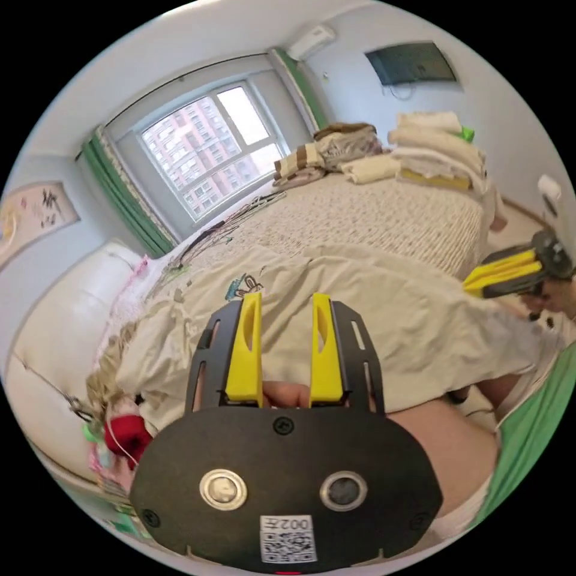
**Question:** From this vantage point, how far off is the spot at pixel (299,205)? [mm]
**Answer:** 718 mm

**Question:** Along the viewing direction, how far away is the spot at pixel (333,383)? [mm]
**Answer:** 64 mm

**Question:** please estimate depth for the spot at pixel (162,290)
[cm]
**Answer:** 78.3 cm

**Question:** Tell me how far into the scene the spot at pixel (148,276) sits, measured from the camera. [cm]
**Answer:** 111.3 cm

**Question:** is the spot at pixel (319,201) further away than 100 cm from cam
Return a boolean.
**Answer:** False

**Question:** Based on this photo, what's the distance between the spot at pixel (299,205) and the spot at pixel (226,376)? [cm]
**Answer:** 78.8 cm

